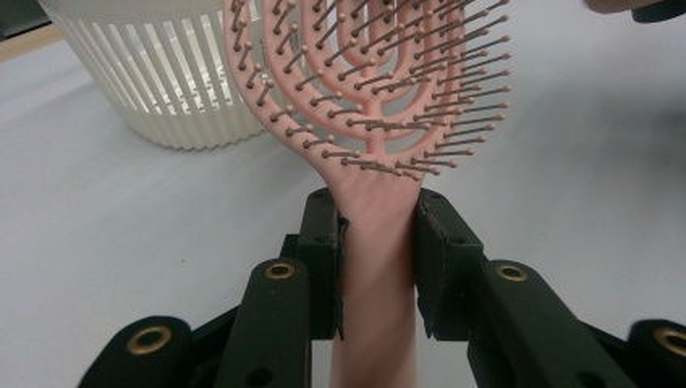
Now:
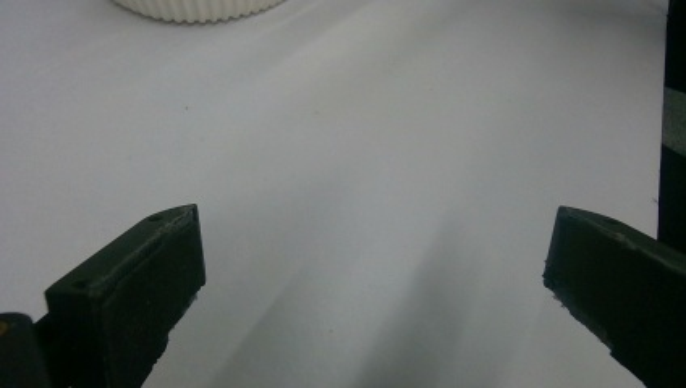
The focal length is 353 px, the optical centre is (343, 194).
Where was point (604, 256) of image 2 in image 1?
on the gripper
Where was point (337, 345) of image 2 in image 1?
out of view
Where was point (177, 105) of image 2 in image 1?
[174, 255]
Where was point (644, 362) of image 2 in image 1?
on the gripper
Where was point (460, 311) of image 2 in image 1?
out of view
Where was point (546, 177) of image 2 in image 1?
hidden
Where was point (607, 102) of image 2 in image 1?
[668, 226]
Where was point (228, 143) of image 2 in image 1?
[219, 305]
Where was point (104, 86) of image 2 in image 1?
[109, 233]
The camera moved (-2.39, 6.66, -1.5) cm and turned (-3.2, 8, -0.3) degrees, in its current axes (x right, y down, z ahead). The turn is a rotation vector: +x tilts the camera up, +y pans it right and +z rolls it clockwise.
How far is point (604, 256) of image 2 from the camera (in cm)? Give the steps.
Same point in image 1: it moves with the camera, so can't triangulate
Estimated depth ≈ 7.3 cm
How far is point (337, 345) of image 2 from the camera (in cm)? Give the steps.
Same point in image 1: out of view, so can't triangulate
Estimated depth ≈ 12.1 cm
